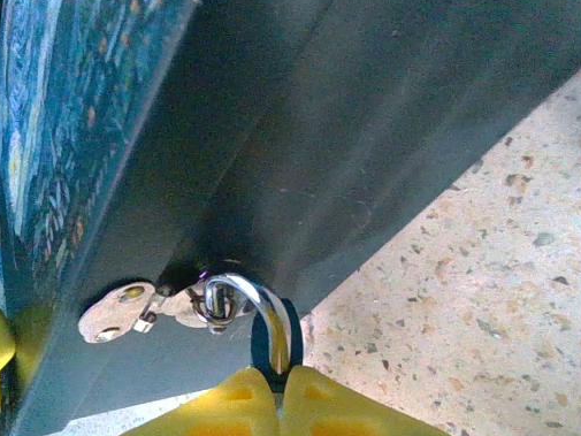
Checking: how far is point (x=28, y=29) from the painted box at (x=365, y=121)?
9.0 centimeters
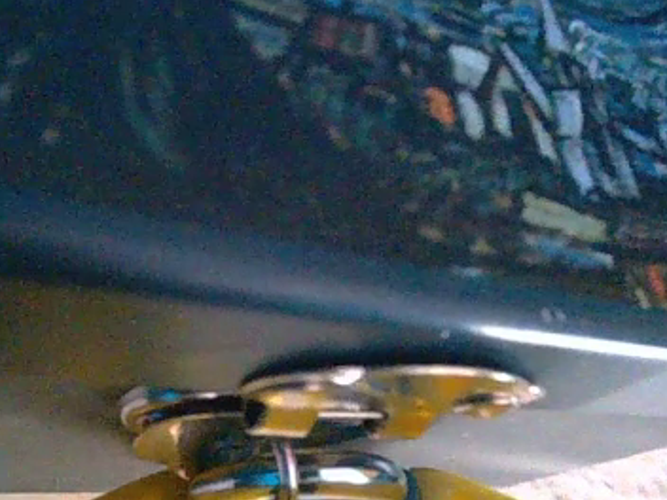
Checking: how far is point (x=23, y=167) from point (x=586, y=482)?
18.3 centimeters
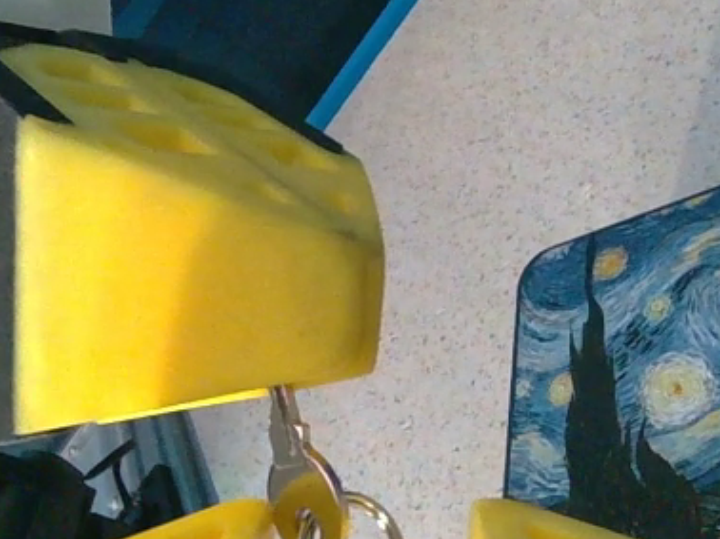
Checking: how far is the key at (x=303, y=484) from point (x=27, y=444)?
43.1 centimeters
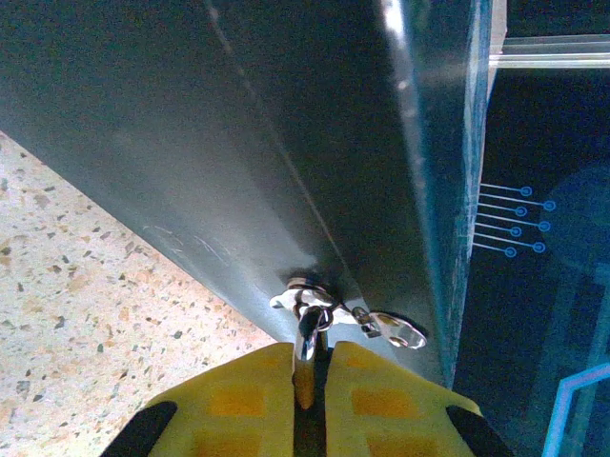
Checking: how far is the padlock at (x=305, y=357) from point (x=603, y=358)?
67.2 centimeters
